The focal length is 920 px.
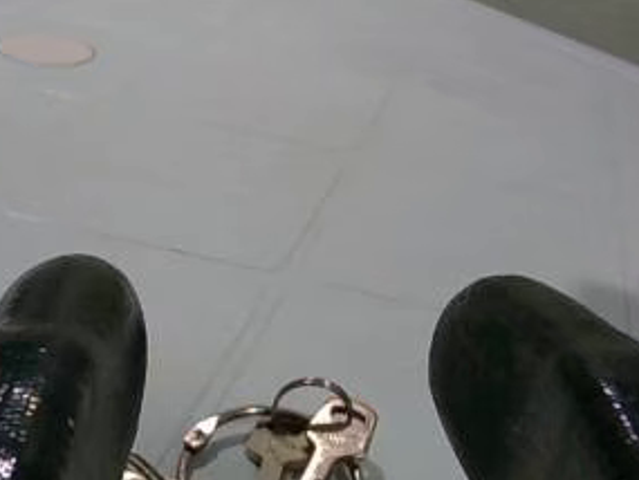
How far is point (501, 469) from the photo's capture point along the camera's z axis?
0.09 m

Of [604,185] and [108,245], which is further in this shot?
[604,185]

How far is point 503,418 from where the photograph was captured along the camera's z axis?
9.1 centimetres

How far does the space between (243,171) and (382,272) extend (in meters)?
0.08

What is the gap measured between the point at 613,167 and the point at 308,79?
0.15 metres

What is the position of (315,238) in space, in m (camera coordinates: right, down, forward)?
(-0.001, -0.001, 0.310)

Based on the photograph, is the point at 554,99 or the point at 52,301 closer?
the point at 52,301

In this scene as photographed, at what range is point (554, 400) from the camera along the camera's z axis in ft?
0.26

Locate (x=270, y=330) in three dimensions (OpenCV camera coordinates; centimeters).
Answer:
(-1.4, 2.5, 25.5)

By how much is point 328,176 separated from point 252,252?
0.254ft

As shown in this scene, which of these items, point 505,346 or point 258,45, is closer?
point 505,346

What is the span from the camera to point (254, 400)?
0.23 meters

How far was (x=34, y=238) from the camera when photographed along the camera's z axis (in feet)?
0.90

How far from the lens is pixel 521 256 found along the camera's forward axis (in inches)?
12.88

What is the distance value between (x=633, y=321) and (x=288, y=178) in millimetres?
134

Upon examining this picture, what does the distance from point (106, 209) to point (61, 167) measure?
1.43 inches

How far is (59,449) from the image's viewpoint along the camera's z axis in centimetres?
6.4

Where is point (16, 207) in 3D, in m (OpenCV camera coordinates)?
(-0.099, -0.011, 0.290)

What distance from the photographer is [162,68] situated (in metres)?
0.44

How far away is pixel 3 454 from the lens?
0.06 m

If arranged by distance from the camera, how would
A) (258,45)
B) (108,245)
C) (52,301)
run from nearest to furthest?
(52,301) < (108,245) < (258,45)

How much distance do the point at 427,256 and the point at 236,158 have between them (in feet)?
0.30

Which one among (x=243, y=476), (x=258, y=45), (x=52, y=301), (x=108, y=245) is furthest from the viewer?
(x=258, y=45)
